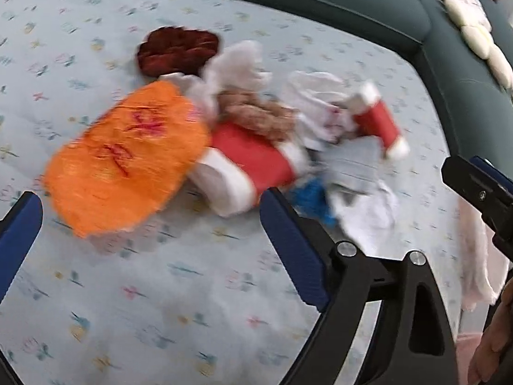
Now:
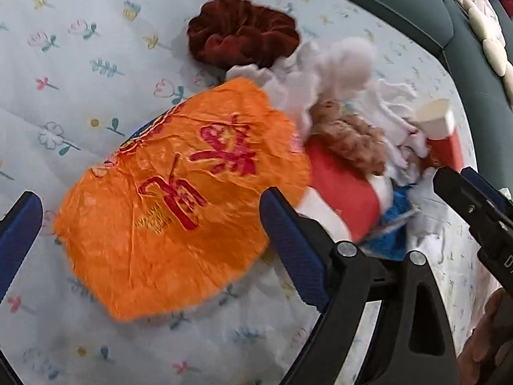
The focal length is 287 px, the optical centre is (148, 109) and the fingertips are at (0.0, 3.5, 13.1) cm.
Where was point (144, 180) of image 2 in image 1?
[97, 148]
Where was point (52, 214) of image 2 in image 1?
[43, 176]
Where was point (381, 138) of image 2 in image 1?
[292, 115]
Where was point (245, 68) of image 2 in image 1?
[170, 75]
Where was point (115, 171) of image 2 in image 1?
[80, 144]
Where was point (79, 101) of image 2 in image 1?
[62, 106]
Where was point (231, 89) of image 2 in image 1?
[152, 87]
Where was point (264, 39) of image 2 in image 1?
[188, 54]
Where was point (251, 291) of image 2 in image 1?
[185, 233]
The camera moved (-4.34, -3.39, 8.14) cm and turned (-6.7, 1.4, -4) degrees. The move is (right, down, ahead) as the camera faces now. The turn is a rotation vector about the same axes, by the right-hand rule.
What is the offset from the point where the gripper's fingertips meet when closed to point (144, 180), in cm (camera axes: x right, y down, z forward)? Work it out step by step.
In image 1: (97, 148)
Lens distortion: small
Without the rotation = (97, 148) rotated by (6.7, -1.4, 4) degrees = (89, 110)
Parallax in y = 110 - 180 = -70 px
Pixels from centre = 110 - 109 = 1 px
Depth = (focal length * move down - pixels from centre * move ahead) / parallax = (287 * (-3.39) - 1 * 8.14) / (-70) = (-972.93 - 8.14) / (-70) = -981.07 / (-70) = 14.0 cm
Right of the camera = (x - centre x) * depth / focal length = (144 - 148) * 14.0 / 287 = -0.2 cm
Down from the camera = (y - centre y) * depth / focal length = (180 - 109) * 14.0 / 287 = 3.5 cm
Offset = (right, down, depth) - fingertips = (-0.2, 3.5, 14.0) - (0.0, 3.5, 13.1) = (-0.2, 0.0, 0.9) cm
Would closing now pinch that exact spot? maybe
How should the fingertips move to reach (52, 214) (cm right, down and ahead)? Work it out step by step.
In image 1: (43, 176)
Lens distortion: significant, but it mostly cancels in the depth
Without the rotation = (43, 176) rotated by (6.7, -1.4, 4) degrees = (34, 134)
Parallax in y = 134 - 214 = -80 px
Pixels from centre = 134 - 109 = 25 px
Depth = (focal length * move down - pixels from centre * move ahead) / parallax = (287 * (-3.39) - 25 * 8.14) / (-80) = (-972.93 - 203.5) / (-80) = -1176.43 / (-80) = 14.7 cm
Right of the camera: about -5.4 cm
Down from the camera: about 5.9 cm
Offset = (right, down, depth) - fingertips = (-5.4, 5.9, 14.7) - (0.0, 3.5, 13.1) = (-5.4, 2.4, 1.6) cm
Would closing now pinch that exact spot? no
